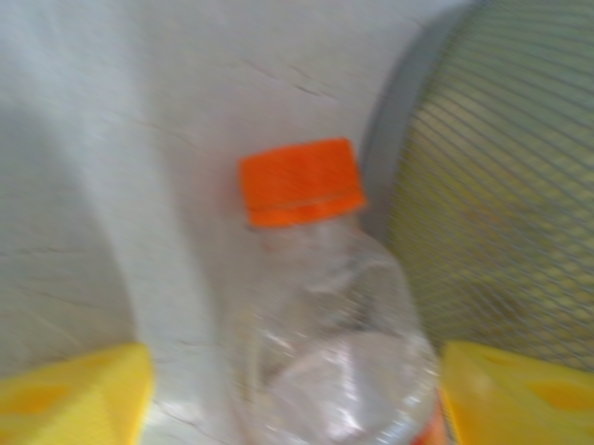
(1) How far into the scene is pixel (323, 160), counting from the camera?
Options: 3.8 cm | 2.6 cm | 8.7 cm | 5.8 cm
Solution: 8.7 cm
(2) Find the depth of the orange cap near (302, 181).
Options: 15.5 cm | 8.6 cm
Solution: 8.6 cm
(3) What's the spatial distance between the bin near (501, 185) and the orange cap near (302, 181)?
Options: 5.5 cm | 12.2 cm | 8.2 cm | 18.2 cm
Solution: 5.5 cm
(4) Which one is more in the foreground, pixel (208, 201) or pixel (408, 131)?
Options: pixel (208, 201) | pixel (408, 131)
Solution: pixel (208, 201)
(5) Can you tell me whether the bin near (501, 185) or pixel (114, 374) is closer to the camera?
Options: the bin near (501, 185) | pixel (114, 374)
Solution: pixel (114, 374)
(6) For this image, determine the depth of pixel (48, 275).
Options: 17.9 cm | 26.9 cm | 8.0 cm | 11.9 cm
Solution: 8.0 cm
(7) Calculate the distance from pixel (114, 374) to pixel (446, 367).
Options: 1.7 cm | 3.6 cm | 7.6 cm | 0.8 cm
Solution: 7.6 cm
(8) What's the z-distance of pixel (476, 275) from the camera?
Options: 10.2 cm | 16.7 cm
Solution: 10.2 cm
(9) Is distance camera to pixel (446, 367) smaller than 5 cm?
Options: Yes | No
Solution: No
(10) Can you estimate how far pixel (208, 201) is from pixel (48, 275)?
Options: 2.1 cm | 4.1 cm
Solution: 4.1 cm
